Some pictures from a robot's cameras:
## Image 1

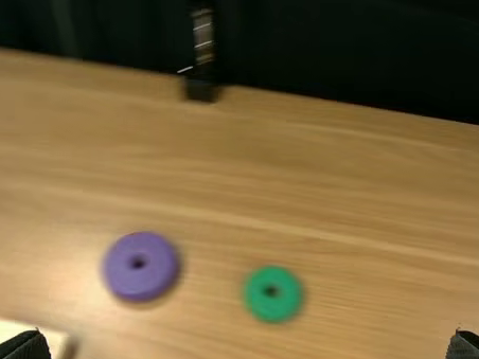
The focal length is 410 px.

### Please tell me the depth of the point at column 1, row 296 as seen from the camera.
The point at column 1, row 296 appears at a camera distance of 41.6 cm.

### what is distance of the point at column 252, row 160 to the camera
From the viewpoint of this photo, the point at column 252, row 160 is 53.4 cm away.

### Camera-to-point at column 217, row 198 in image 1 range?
The picture puts the point at column 217, row 198 in image 1 at a depth of 49.5 cm.

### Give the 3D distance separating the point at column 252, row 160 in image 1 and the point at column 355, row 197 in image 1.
The distance separating the point at column 252, row 160 in image 1 and the point at column 355, row 197 in image 1 is roughly 13.8 cm.

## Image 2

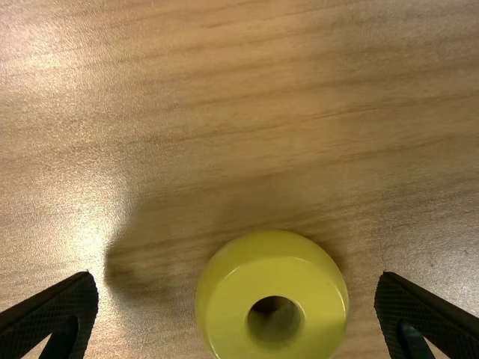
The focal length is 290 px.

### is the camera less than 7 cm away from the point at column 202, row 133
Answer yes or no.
No

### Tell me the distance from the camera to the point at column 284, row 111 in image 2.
The point at column 284, row 111 in image 2 sits 9.8 cm from the camera.

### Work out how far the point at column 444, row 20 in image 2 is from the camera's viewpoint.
The point at column 444, row 20 in image 2 is at a depth of 9.5 cm.

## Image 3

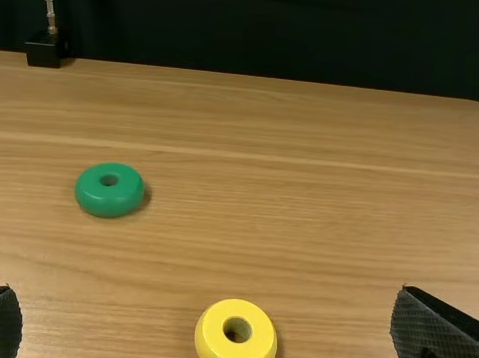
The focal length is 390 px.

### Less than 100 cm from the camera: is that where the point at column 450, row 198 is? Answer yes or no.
Yes

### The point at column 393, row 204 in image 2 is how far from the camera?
The point at column 393, row 204 in image 2 is at a depth of 10.3 cm.

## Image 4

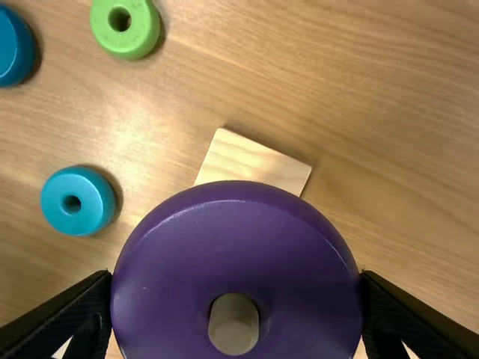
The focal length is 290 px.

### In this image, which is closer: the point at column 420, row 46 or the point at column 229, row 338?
Of the point at column 420, row 46 and the point at column 229, row 338, the shallower in depth is the point at column 229, row 338.

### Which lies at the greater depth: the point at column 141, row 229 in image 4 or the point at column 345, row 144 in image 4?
Depth comparison of the point at column 141, row 229 in image 4 and the point at column 345, row 144 in image 4: the farther is the point at column 345, row 144 in image 4.

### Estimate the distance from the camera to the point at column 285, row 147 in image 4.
Looking through the camera, the point at column 285, row 147 in image 4 is about 25.1 cm away.

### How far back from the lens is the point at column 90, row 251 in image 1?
The point at column 90, row 251 in image 1 is at a depth of 44.9 cm.

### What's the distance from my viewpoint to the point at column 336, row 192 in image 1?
The depth of the point at column 336, row 192 in image 1 is 50.3 cm.

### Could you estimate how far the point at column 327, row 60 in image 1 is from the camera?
The scene depth at the point at column 327, row 60 in image 1 is 69.1 cm.

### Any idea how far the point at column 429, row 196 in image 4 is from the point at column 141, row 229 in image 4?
Measured point to point, the point at column 429, row 196 in image 4 and the point at column 141, row 229 in image 4 are 26.2 cm apart.

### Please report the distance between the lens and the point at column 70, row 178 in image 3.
The z-distance from the camera to the point at column 70, row 178 in image 3 is 34.6 cm.

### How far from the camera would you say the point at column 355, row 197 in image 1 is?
The point at column 355, row 197 in image 1 appears at a camera distance of 49.9 cm.

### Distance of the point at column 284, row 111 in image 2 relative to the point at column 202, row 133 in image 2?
Measured point to point, the point at column 202, row 133 in image 2 and the point at column 284, row 111 in image 2 are 2.8 cm apart.

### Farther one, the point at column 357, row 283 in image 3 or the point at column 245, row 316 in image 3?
Between the point at column 357, row 283 in image 3 and the point at column 245, row 316 in image 3, the more distant from the lens is the point at column 357, row 283 in image 3.

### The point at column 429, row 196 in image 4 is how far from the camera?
The scene depth at the point at column 429, row 196 in image 4 is 25.5 cm.

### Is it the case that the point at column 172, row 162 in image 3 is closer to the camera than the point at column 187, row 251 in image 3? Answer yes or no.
No

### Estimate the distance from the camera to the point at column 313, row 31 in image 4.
Measured from the camera, the point at column 313, row 31 in image 4 is 23.1 cm away.

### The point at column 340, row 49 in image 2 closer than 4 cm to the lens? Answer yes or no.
No

